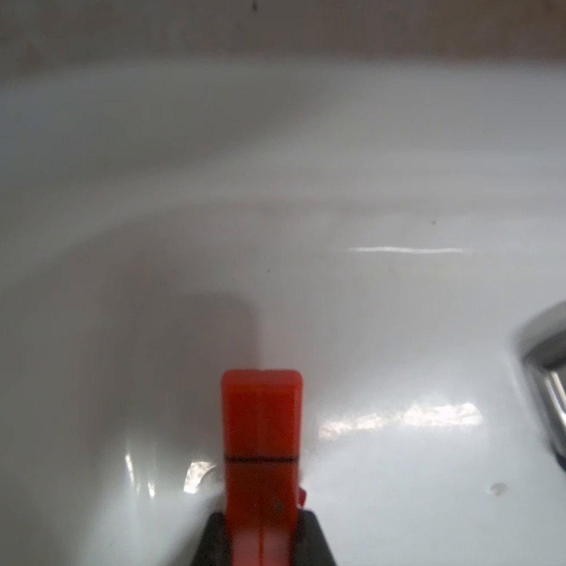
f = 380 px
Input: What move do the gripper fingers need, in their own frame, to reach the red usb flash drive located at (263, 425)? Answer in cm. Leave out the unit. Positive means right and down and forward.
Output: [-0.2, -3.3, -0.1]
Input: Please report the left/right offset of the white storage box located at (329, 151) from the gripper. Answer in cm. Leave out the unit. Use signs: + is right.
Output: +1.2
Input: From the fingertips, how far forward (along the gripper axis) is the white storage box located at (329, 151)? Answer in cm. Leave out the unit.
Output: 2.6
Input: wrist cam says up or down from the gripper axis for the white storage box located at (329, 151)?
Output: up
